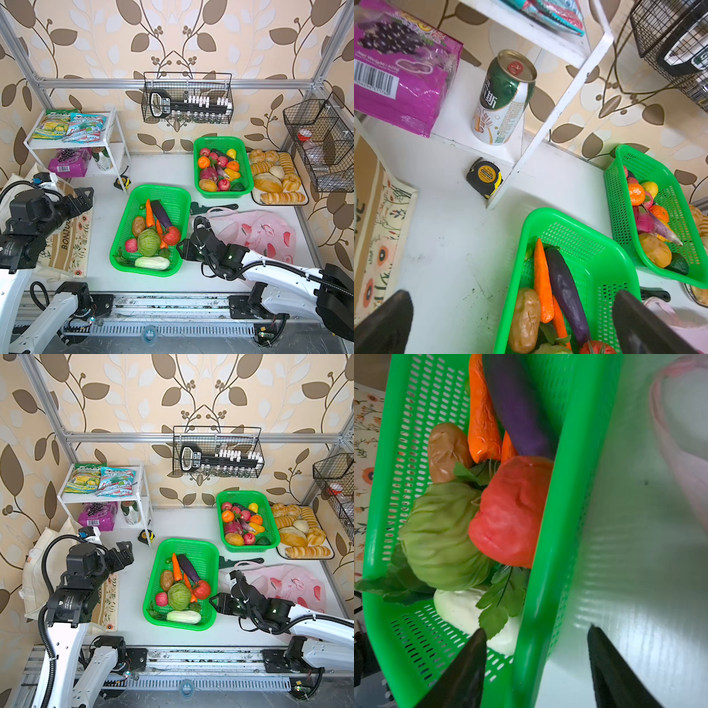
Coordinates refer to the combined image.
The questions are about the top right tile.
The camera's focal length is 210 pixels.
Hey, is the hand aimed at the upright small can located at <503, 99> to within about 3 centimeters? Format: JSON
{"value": false}
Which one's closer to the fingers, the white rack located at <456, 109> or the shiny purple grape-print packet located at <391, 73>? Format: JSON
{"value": "shiny purple grape-print packet"}
